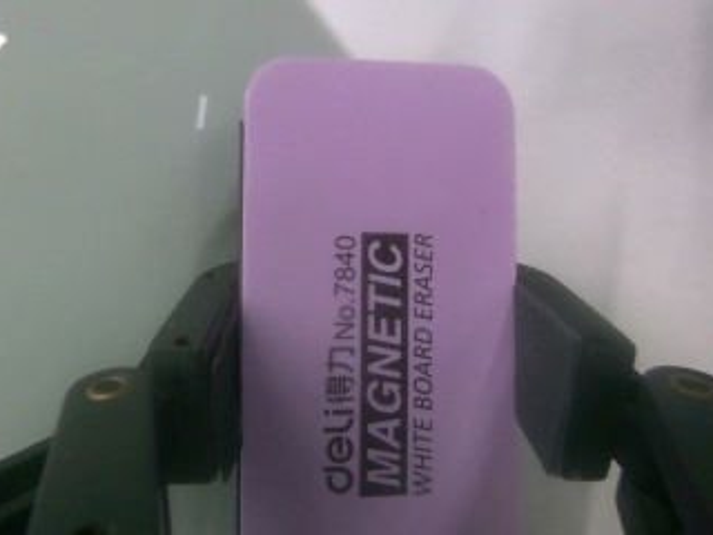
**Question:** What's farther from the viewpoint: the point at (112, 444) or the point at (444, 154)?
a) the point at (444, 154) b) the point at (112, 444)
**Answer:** a

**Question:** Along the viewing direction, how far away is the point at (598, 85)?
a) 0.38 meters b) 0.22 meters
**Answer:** b

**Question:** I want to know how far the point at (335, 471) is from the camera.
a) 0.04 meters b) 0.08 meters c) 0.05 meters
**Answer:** b

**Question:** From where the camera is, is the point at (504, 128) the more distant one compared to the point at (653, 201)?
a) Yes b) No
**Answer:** b

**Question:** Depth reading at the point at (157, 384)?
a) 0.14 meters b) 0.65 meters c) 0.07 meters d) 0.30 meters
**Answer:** c

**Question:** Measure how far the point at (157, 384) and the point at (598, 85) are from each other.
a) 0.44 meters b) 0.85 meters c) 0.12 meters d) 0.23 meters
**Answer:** d

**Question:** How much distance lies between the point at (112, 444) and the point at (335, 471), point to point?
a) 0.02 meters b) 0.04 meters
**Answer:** b

